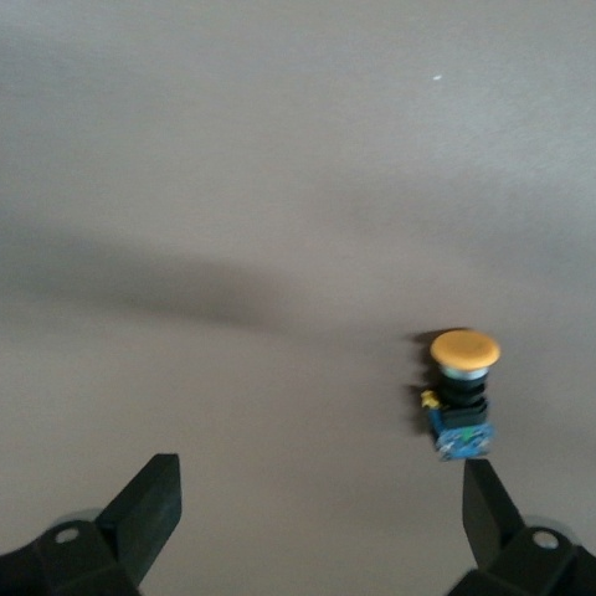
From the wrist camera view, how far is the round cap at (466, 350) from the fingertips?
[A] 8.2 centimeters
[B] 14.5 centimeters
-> [B]
